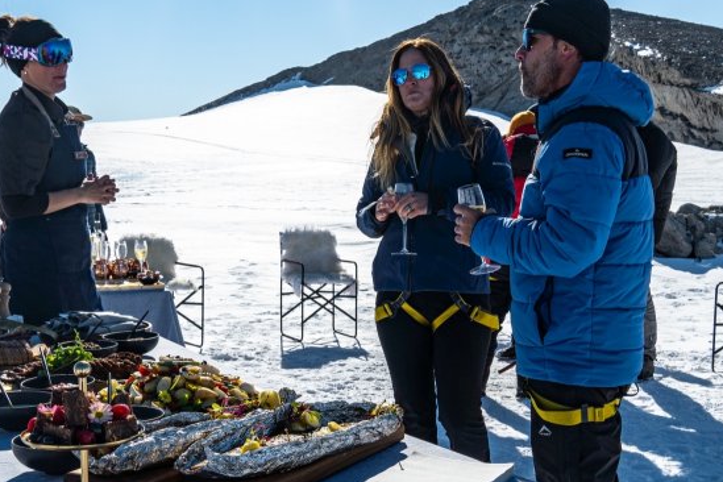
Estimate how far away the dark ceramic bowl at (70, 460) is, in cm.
223.4
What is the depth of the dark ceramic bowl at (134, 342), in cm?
363.7
